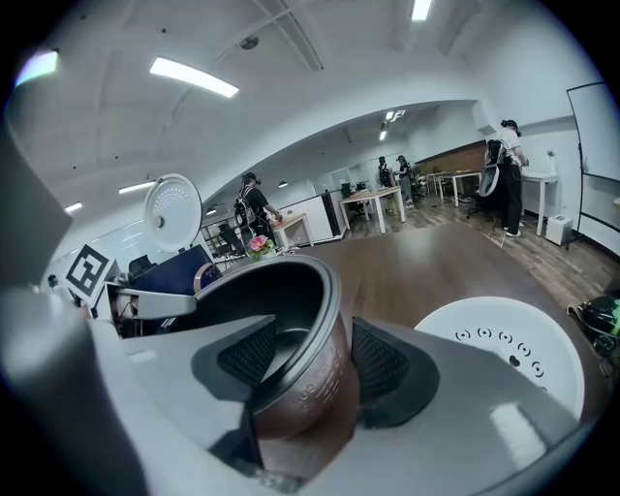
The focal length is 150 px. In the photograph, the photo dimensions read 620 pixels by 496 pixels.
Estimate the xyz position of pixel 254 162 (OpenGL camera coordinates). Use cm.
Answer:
(-131.4, 185.3, -285.1)

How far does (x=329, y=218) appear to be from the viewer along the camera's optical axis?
2856mm

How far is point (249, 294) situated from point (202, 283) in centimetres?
19.0

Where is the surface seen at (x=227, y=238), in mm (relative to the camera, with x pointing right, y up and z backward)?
(-1988, 161, -3075)

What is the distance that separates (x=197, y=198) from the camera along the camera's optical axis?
0.38 meters

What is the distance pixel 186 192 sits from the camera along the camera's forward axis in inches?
14.59

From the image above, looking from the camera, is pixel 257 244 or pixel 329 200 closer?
pixel 257 244

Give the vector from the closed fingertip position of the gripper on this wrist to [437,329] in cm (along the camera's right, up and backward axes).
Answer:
(16.3, -5.3, -2.9)

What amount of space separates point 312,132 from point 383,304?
2.98m

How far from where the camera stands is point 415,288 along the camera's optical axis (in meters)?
0.26

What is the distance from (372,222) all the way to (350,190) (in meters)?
1.18

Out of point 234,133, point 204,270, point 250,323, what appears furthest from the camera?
point 234,133

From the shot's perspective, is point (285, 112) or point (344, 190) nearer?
point (285, 112)

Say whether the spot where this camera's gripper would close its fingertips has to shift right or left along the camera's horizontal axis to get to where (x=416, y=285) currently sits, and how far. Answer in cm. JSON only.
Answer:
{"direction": "right", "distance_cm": 21.9}

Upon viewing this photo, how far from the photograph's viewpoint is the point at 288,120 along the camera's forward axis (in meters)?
2.29

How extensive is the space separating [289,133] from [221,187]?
7.599ft

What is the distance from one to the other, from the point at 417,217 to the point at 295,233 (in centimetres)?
265.1

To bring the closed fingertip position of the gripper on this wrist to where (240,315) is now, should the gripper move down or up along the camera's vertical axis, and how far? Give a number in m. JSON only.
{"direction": "down", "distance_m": 0.037}

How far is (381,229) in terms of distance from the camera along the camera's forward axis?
2.55 metres

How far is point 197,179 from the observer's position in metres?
3.52

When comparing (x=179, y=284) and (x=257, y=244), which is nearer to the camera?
(x=179, y=284)

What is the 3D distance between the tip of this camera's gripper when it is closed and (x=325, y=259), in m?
0.42

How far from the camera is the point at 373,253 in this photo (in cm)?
45.0

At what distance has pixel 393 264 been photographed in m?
0.35

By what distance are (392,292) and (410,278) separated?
0.06m

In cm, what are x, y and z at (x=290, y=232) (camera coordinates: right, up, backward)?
(-51.4, 28.1, -316.8)

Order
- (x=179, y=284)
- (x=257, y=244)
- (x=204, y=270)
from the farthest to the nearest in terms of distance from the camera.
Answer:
(x=257, y=244)
(x=204, y=270)
(x=179, y=284)
